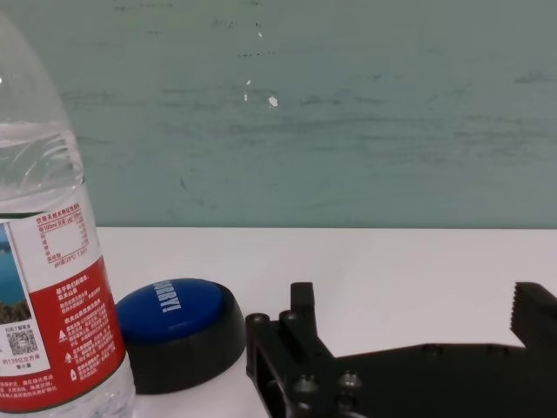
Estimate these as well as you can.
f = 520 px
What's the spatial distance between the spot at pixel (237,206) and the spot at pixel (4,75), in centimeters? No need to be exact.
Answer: Approx. 33 centimeters
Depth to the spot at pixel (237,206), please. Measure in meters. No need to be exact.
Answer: Approx. 0.53 meters
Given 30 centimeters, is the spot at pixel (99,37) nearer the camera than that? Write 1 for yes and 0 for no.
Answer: 0
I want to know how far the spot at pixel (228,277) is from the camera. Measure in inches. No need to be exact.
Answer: Approx. 17 inches
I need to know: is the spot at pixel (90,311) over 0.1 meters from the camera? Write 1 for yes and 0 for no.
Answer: 1
